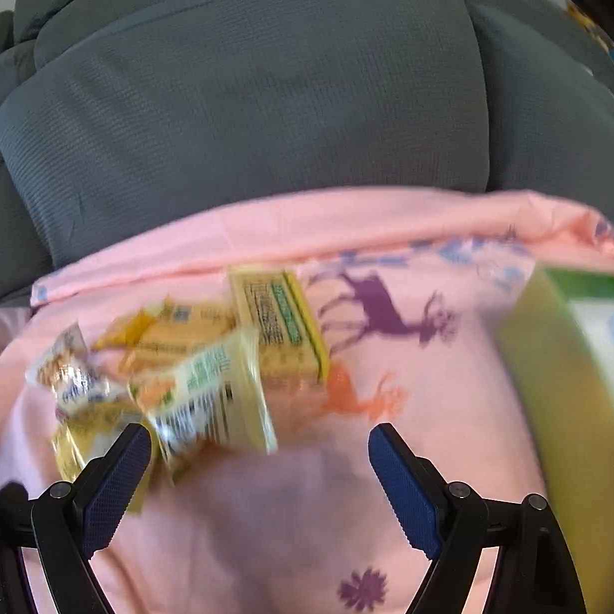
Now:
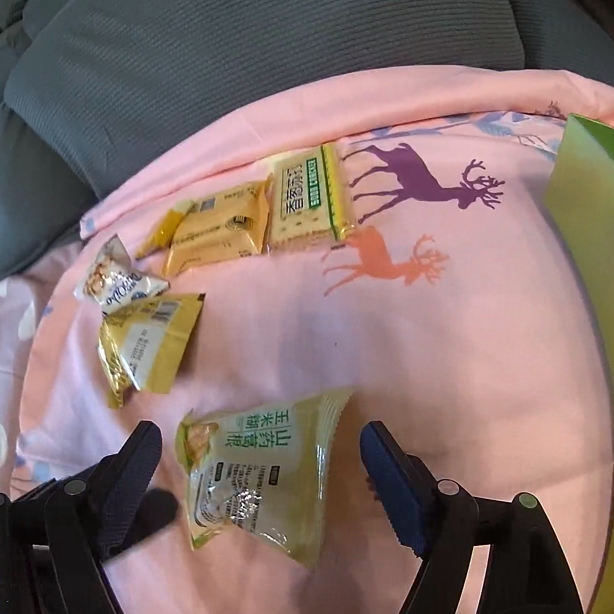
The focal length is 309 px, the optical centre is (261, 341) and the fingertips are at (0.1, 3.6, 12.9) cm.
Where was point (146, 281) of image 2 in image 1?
[105, 382]
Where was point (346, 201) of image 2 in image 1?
[318, 334]
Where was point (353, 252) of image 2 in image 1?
[321, 386]
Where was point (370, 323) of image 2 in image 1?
[336, 458]
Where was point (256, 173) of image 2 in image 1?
[223, 283]
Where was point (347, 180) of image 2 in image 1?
[315, 310]
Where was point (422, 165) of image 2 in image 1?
[389, 299]
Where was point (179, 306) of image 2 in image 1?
[143, 419]
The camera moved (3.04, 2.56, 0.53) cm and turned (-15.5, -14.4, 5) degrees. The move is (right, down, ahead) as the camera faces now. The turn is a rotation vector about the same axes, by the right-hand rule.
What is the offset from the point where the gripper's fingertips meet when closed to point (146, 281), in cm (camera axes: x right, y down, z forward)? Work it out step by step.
Same point in image 1: (105, 382)
Lens distortion: too large to triangulate
Estimated depth ≈ 23.2 cm
Right of the camera ≈ -9.1 cm
Down from the camera ≈ -4.8 cm
Offset = (right, down, depth) - fingertips = (-9.1, -4.8, 23.2) - (0.1, 3.6, 12.9) = (-9.2, -8.4, 10.3) cm
Would the fingertips close on that exact spot? no
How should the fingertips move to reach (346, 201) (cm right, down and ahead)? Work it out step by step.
Same point in image 1: (318, 334)
Lens distortion: too large to triangulate
Estimated depth ≈ 17.6 cm
Right of the camera ≈ 5.4 cm
Down from the camera ≈ -8.9 cm
Offset = (right, down, depth) - fingertips = (5.4, -8.9, 17.6) - (0.1, 3.6, 12.9) = (5.3, -12.5, 4.7) cm
Would the fingertips close on that exact spot? no
